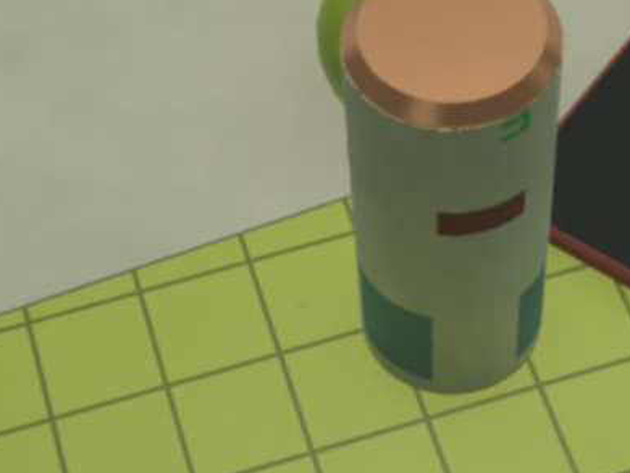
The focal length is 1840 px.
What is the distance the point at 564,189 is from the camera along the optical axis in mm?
557

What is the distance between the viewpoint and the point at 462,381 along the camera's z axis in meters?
0.52

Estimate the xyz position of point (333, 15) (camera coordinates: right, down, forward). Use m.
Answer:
(0.006, -0.066, 0.549)

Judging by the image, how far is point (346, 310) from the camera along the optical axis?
0.55m

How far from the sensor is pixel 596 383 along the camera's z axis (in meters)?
0.53

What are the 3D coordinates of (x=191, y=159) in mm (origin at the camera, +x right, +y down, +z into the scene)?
(-39, -24, 582)

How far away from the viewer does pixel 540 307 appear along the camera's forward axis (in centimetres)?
51.9

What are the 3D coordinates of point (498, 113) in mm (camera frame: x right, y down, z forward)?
(42, -28, 423)

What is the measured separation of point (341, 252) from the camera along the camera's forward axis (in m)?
0.56

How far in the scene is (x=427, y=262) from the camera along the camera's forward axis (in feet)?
1.54

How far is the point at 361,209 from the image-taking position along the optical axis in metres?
0.47

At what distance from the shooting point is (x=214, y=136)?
1.925 feet
